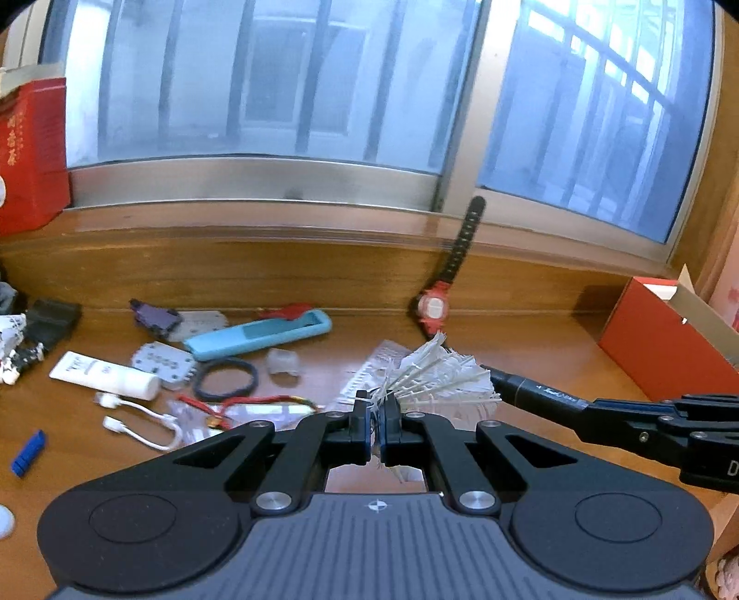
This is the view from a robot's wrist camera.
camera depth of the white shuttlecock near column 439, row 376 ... 139 millimeters.
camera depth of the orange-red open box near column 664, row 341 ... 349 millimeters.
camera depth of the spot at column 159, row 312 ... 302 millimeters.
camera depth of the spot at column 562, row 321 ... 489 millimeters.
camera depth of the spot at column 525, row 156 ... 477 millimeters.
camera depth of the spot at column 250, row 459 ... 75 millimeters.
